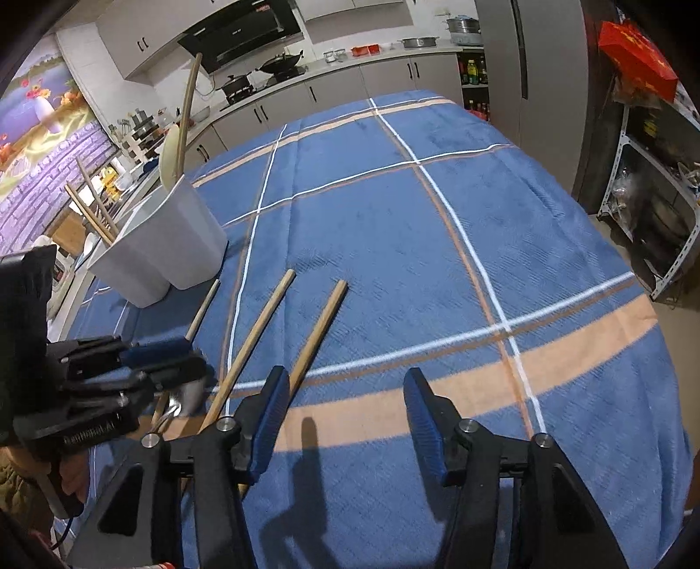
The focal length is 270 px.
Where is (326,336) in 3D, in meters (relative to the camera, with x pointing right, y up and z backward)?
(-0.012, -0.021, -0.169)

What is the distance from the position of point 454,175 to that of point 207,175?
0.456 meters

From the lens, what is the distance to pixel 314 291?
0.629ft

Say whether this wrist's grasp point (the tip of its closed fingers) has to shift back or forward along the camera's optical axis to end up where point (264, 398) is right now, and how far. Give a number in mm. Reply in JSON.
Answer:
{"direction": "back", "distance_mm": 36}

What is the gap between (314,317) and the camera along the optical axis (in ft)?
0.590

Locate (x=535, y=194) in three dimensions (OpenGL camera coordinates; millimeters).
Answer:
(169, 96, -181)

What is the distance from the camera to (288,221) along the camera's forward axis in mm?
251

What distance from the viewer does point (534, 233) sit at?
0.161 m

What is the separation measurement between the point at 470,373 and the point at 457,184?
17.2 cm

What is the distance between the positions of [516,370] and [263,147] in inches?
19.77

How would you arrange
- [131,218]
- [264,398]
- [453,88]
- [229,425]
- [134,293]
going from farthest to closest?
[453,88], [134,293], [131,218], [264,398], [229,425]

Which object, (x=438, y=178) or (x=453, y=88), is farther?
(x=453, y=88)

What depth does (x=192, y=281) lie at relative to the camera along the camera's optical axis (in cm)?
23.4

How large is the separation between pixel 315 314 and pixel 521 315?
0.133m

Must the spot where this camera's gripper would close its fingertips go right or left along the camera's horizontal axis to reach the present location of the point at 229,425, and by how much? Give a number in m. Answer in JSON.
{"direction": "left", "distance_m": 0.038}

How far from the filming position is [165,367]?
5.57 inches

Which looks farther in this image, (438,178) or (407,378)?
(438,178)

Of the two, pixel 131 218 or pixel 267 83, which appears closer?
pixel 131 218

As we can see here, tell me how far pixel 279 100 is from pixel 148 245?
1.976 m

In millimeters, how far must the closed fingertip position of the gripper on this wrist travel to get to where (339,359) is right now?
29

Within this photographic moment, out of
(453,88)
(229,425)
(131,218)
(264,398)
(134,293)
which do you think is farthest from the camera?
(453,88)

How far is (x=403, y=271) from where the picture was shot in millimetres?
179

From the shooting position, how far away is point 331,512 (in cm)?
10.9

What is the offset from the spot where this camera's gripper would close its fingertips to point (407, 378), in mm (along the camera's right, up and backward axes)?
(27, 3, 14)

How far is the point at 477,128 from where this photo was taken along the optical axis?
26.6cm

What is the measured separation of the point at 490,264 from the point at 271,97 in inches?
81.62

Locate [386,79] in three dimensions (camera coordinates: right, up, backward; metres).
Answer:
(0.297, 1.628, -1.439)
